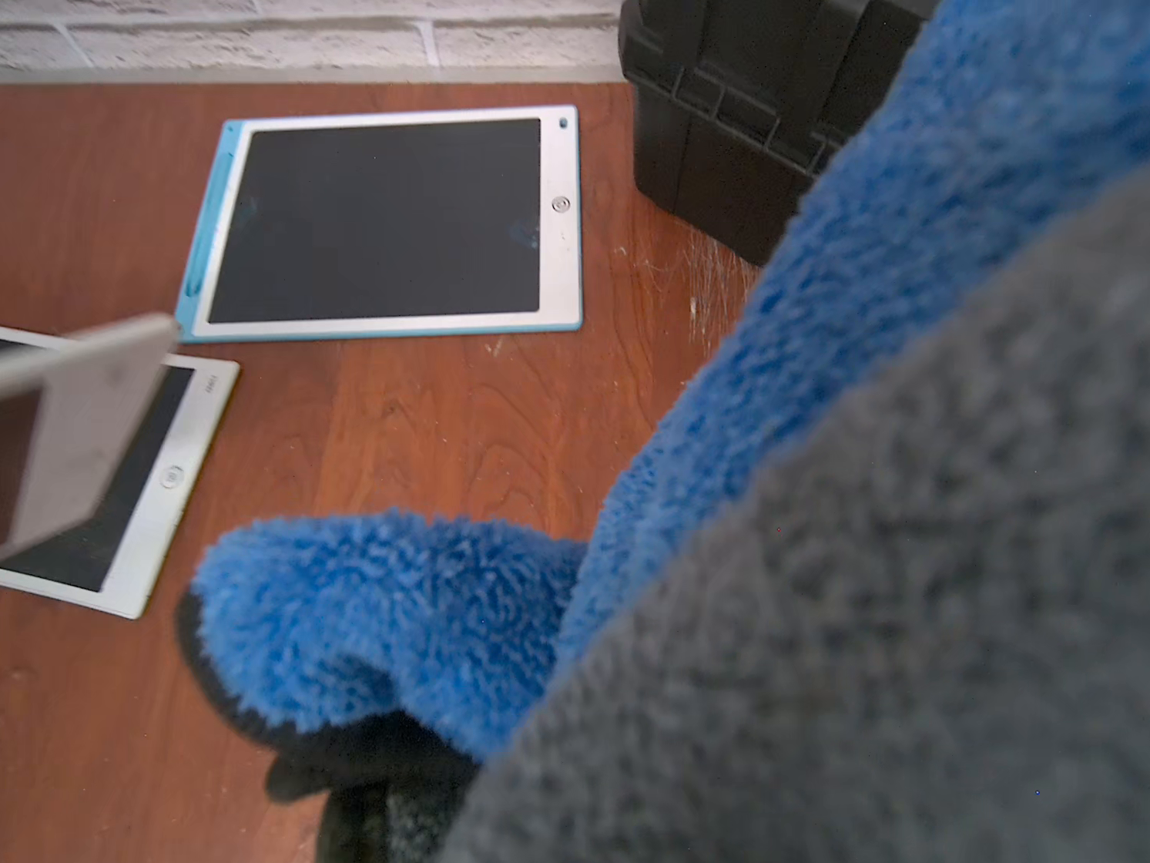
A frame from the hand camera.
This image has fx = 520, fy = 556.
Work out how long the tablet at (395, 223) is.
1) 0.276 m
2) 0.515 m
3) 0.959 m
1
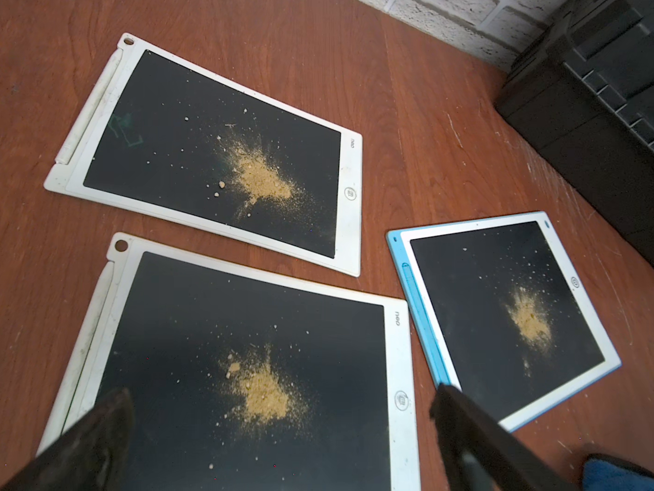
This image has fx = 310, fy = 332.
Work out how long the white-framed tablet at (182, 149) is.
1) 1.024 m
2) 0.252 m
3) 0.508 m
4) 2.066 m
2
